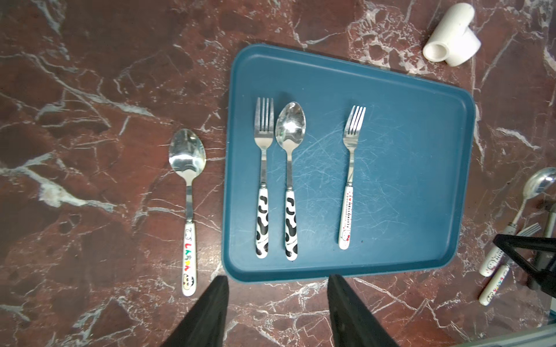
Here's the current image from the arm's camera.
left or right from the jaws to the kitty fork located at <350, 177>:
right
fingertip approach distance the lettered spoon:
0.123 meters
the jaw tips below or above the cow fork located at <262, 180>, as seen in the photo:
below
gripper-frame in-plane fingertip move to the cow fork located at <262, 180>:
0.018 meters to the left, then 0.028 meters down
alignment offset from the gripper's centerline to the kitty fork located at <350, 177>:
0.099 meters to the right, then 0.036 meters down
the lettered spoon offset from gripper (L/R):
0.102 meters to the left
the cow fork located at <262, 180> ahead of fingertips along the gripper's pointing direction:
0.145 meters
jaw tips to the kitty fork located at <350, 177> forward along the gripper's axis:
0.170 meters
